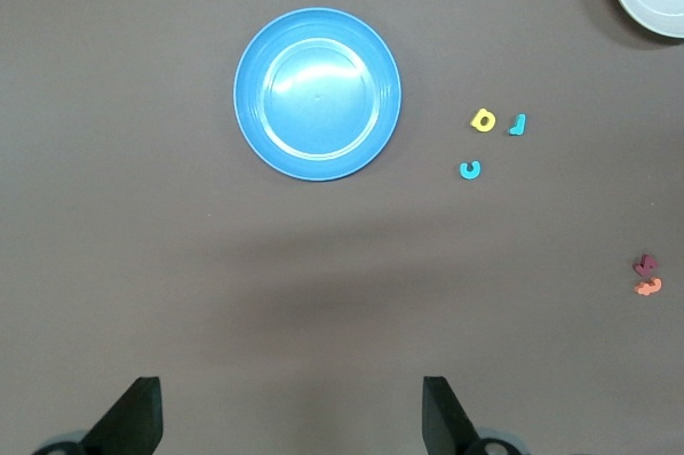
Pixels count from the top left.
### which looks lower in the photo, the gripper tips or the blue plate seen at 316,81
the gripper tips

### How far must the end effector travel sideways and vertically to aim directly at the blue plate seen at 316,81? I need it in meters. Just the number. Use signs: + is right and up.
(+0.003, +0.195)

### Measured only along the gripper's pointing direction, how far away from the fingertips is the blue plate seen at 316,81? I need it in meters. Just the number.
0.391

